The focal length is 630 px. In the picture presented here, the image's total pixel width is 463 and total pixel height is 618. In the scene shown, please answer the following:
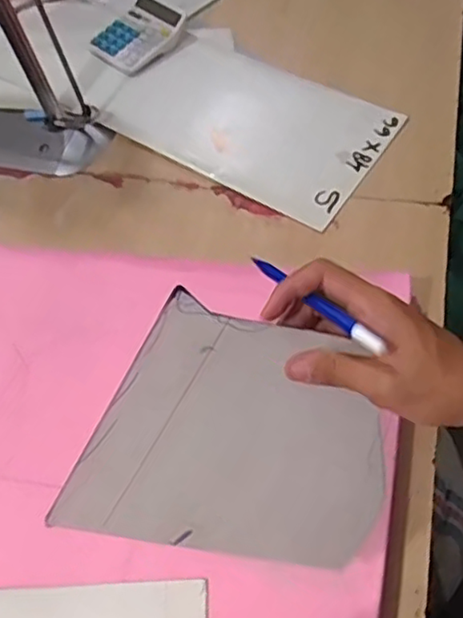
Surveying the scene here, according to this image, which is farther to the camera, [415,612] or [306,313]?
[415,612]

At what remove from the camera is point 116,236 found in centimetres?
92.5

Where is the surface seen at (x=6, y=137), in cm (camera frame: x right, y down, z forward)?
(-34.3, -26.1, 102.0)

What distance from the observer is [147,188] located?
3.097ft

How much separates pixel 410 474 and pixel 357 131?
53.0 cm

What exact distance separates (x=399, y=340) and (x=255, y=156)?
24.09 inches

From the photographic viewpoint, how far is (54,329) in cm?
78.9

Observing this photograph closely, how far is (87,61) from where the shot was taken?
107.1 cm

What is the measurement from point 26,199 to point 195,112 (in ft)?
0.916

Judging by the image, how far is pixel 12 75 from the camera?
1.086 meters

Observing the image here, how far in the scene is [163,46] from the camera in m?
1.101

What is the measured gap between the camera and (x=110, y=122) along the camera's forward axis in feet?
3.293

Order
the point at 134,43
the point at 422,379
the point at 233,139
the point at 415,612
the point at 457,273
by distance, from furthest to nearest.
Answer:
1. the point at 457,273
2. the point at 134,43
3. the point at 233,139
4. the point at 415,612
5. the point at 422,379

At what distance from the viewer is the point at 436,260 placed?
82.9 cm

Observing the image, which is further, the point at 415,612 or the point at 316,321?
the point at 415,612

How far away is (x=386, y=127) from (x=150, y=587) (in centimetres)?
71.9

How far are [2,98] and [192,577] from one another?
817 mm

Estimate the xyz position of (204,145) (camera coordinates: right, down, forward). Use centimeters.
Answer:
(-3.8, -24.0, 95.8)

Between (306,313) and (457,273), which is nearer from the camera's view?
(306,313)

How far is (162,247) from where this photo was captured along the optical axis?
0.904 metres

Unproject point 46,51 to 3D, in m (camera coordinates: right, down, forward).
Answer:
(-0.263, -0.367, 0.957)

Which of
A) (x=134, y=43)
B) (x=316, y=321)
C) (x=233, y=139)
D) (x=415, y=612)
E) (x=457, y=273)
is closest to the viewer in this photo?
(x=316, y=321)

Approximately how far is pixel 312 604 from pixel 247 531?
159 mm
